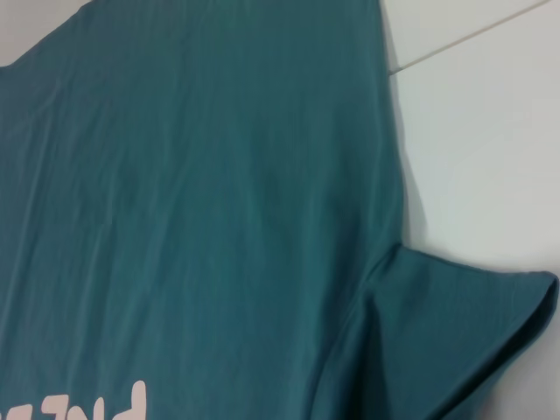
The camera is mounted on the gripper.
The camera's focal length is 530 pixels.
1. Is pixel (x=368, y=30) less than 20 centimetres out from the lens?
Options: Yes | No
No
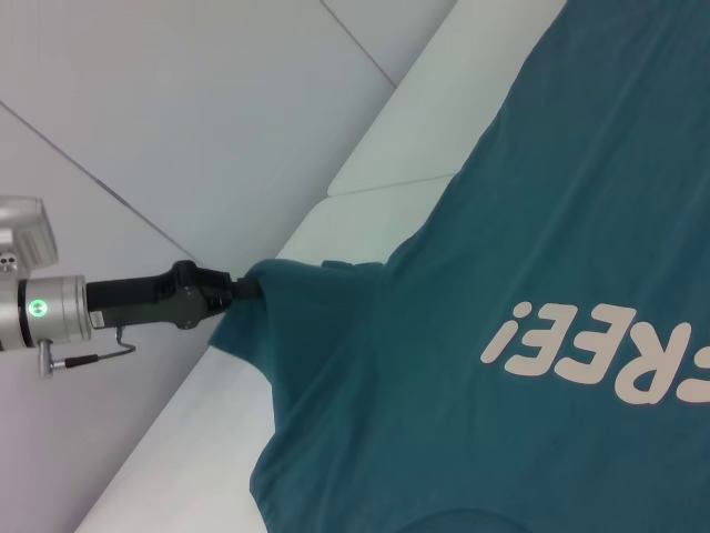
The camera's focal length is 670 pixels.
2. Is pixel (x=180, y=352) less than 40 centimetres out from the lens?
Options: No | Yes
No
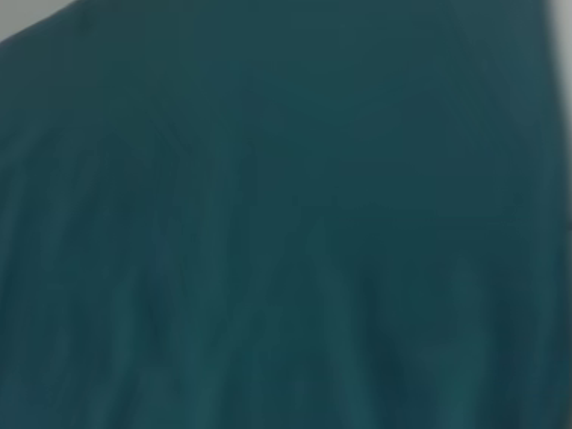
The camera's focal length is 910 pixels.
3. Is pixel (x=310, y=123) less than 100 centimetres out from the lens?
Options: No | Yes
Yes
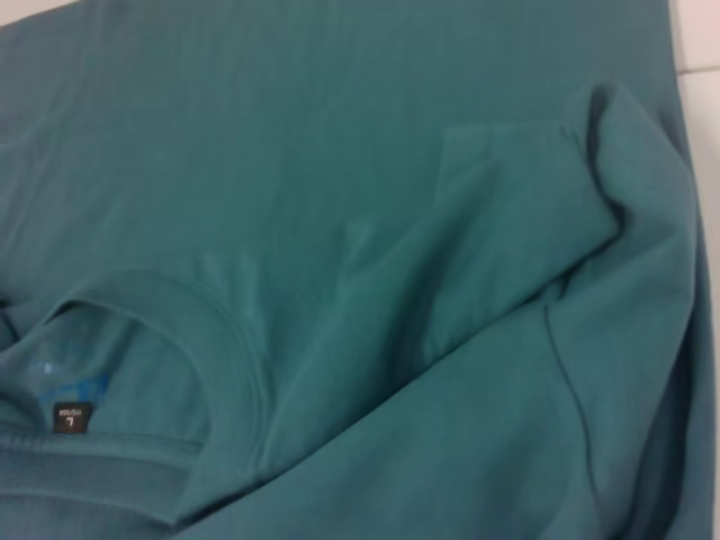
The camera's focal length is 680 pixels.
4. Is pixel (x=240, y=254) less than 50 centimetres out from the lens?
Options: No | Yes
Yes
